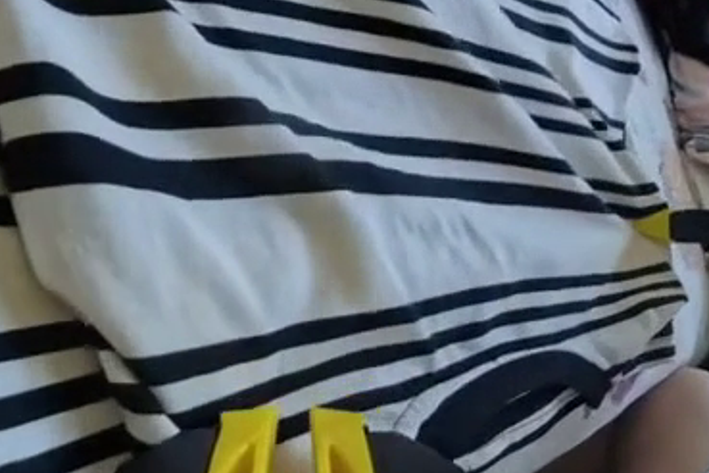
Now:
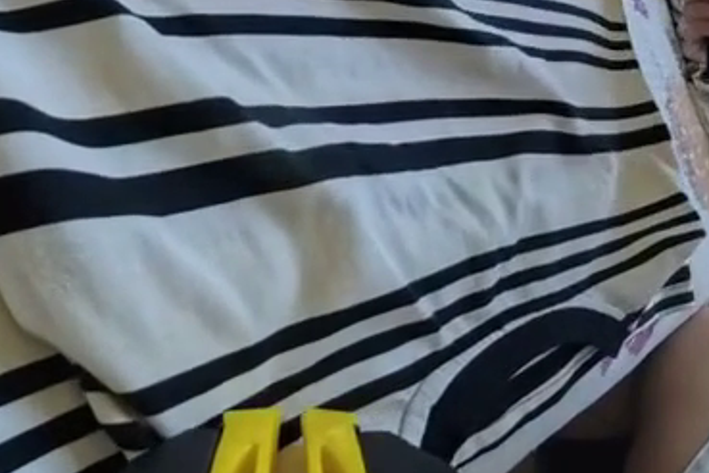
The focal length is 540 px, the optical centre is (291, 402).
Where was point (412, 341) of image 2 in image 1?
[408, 359]
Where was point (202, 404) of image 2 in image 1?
[210, 384]
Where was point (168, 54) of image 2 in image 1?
[207, 55]
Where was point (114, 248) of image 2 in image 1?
[138, 221]
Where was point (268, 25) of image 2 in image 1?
[298, 50]
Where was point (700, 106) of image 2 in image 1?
[691, 173]
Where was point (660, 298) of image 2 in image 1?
[643, 352]
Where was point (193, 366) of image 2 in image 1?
[203, 344]
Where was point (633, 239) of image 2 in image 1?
[621, 296]
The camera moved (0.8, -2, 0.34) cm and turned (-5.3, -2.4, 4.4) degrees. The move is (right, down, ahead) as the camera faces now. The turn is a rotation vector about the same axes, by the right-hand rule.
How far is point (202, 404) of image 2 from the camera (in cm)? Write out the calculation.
Match in image 1: (210, 384)
Lens distortion: small
Corrected for the turn = (210, 384) rotated by (5.3, 2.4, -4.4) degrees = (229, 339)
Shift in y = 339 - 404 = -65 px
Pixels from centre = 339 - 402 = -63 px
Depth = (focal length · move down - pixels from centre · move ahead) / shift = (540 · (-2) - (-63) · 0.34) / (-65) = (-1080 - (-21.42)) / (-65) = -1058.58 / (-65) = 16.3 cm
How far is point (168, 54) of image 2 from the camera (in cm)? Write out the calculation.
Match in image 1: (207, 55)
Lens distortion: too large to triangulate
Estimated depth ≈ 14.4 cm
